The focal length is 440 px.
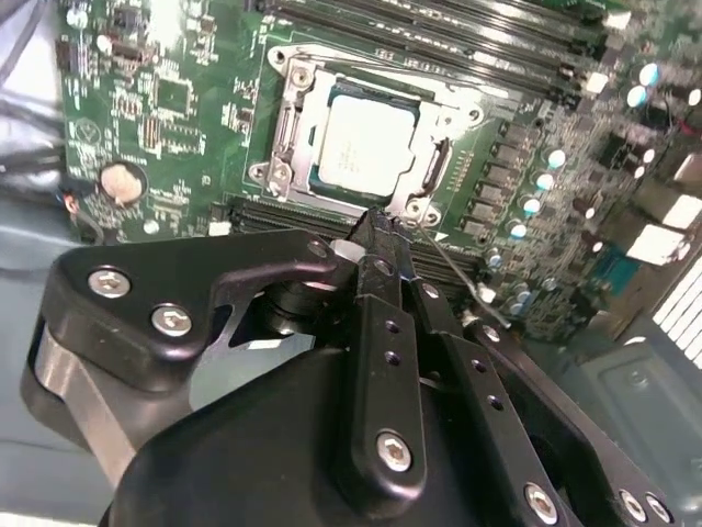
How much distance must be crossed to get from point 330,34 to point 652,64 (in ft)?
0.46

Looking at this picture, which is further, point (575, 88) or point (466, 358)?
point (575, 88)

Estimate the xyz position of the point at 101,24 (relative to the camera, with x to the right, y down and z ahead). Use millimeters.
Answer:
(-108, -103, 188)

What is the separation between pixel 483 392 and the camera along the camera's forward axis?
0.08 meters

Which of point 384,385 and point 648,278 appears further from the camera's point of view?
point 648,278

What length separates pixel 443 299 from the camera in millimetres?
125

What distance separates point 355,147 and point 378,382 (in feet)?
0.50

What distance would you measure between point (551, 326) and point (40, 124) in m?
0.31

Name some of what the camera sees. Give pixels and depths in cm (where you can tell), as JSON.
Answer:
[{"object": "cpu cover", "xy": [286, 126], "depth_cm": 20.4}, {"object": "round battery", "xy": [121, 182], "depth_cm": 21.9}, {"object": "green motherboard", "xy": [163, 99], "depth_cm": 20.4}, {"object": "thin wire lever", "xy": [450, 264]}]

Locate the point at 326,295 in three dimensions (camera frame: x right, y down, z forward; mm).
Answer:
(-6, 9, 110)

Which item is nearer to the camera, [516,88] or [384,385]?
[384,385]

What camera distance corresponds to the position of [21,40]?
6.13 inches

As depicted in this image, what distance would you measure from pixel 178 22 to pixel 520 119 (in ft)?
0.53

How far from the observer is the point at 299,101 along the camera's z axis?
0.20 m

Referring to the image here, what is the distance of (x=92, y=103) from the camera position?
0.673 ft

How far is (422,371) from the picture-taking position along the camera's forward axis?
0.333 feet

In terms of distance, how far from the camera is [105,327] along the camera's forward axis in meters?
0.06

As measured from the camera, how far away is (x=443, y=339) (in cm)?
9.9
